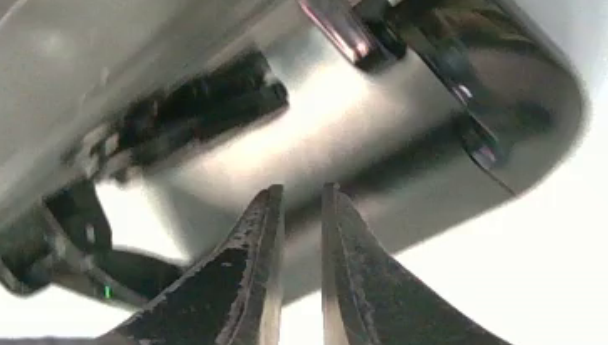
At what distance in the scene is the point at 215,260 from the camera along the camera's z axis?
0.106 meters

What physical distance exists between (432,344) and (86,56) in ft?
0.191

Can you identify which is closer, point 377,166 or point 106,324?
point 377,166

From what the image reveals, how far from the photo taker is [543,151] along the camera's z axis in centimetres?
14.6

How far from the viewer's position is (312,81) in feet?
0.546

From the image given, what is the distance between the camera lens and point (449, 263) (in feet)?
0.603

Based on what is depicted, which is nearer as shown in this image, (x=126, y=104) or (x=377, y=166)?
(x=126, y=104)

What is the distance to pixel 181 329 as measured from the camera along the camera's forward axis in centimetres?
8.1

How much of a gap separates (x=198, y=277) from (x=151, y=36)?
3.3cm

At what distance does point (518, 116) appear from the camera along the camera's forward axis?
138mm

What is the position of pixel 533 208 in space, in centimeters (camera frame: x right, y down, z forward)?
(5.4, 0.8, 16.9)

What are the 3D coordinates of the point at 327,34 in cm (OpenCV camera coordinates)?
(0.4, -2.4, 12.6)

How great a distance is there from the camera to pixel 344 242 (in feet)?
0.372

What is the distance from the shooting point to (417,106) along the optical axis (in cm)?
15.5

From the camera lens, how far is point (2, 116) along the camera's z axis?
0.350 feet

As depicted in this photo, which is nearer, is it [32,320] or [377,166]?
[377,166]

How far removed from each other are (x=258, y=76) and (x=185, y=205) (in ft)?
0.187

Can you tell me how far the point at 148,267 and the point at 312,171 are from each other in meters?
0.056

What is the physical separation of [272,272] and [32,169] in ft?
0.156

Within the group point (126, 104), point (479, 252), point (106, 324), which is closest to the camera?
point (126, 104)

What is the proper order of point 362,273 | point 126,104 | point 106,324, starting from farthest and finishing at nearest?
point 106,324 > point 126,104 > point 362,273

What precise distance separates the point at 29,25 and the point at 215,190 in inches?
4.05

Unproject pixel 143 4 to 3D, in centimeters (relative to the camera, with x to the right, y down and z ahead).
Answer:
(-2.0, -2.1, 9.0)
